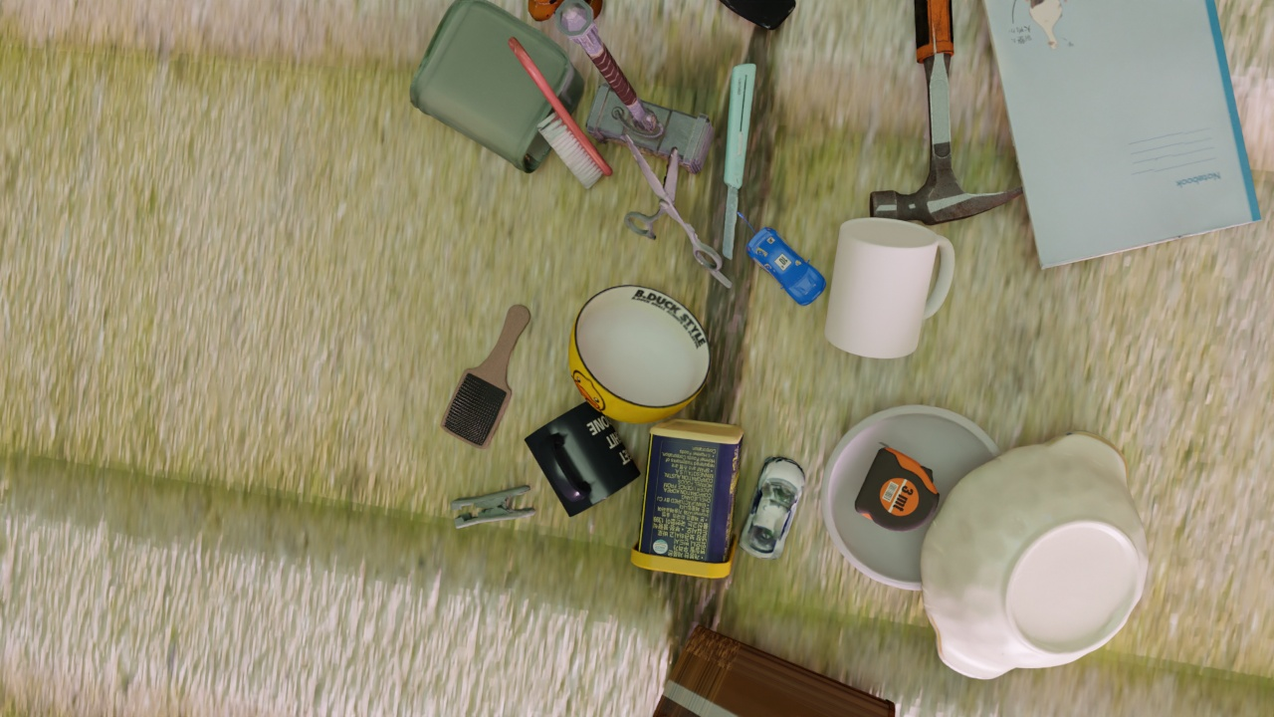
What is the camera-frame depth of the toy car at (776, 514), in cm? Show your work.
Edges: (789, 459), (756, 557)
True size across the line of sight ≈ 8.8 cm
Size in pixels = √((789 - 756)² + (557 - 459)²) = 103 px
Focal length ≈ 910 px
Distance from the camera = focal length × true size / size in pixels = 910 × 8.8 / 103 = 77.7 cm
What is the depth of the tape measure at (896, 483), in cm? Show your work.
Edges: (865, 477), (935, 509)
True size across the line of sight ≈ 6.1 cm
Size in pixels = √((935 - 865)² + (509 - 477)²) = 77 px
Distance from the camera = focal length × true size / size in pixels = 910 × 6.1 / 77 = 72.1 cm
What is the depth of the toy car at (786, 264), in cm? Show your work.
Edges: (737, 214), (819, 296)
True size across the line of sight ≈ 9.5 cm
Size in pixels = √((819 - 737)² + (296 - 214)²) = 116 px
Distance from the camera = focal length × true size / size in pixels = 910 × 9.5 / 116 = 74.5 cm
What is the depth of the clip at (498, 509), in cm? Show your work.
Edges: (454, 524), (534, 508)
True size across the line of sight ≈ 7.4 cm
Size in pixels = √((534 - 454)² + (524 - 508)²) = 82 px
Distance from the camera = focal length × true size / size in pixels = 910 × 7.4 / 82 = 82.1 cm
